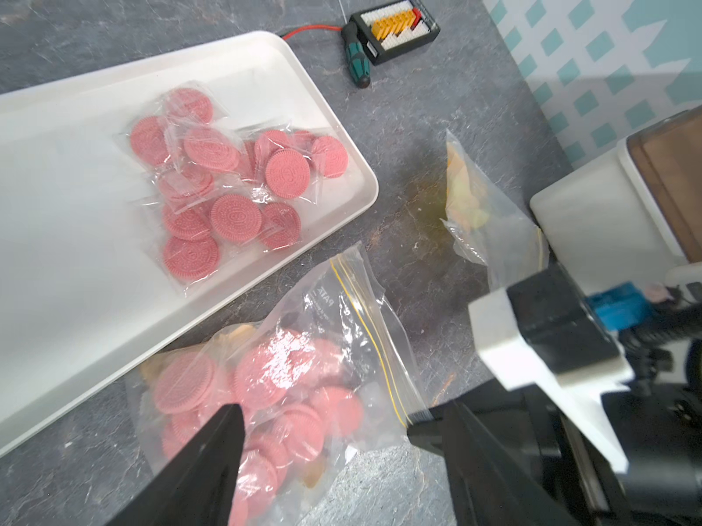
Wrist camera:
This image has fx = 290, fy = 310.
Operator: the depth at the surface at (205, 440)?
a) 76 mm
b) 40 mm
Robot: a
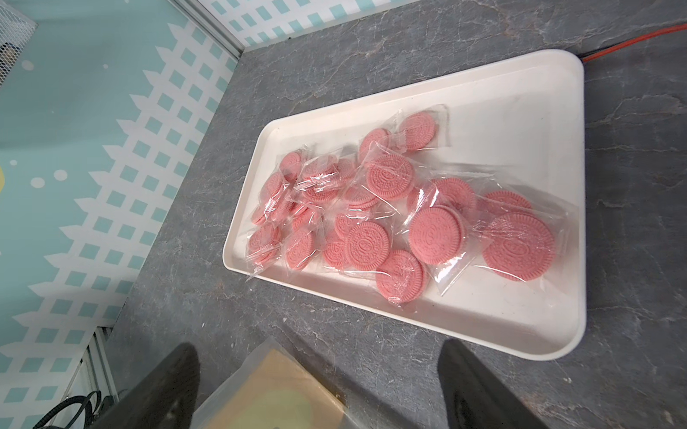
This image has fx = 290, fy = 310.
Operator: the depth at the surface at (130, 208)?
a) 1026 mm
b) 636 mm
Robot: b
